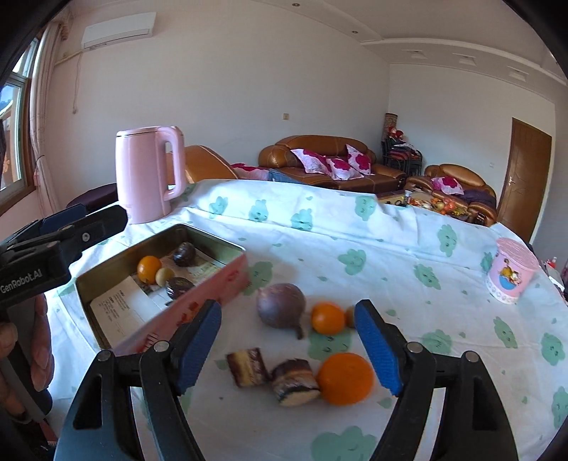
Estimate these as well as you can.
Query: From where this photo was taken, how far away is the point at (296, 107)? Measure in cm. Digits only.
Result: 249
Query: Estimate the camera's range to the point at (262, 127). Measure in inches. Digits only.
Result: 93
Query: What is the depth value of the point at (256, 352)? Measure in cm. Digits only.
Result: 16
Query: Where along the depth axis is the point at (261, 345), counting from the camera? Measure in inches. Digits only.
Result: 8
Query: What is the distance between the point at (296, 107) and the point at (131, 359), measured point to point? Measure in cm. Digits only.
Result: 306
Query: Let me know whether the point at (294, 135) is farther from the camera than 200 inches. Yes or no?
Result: No.
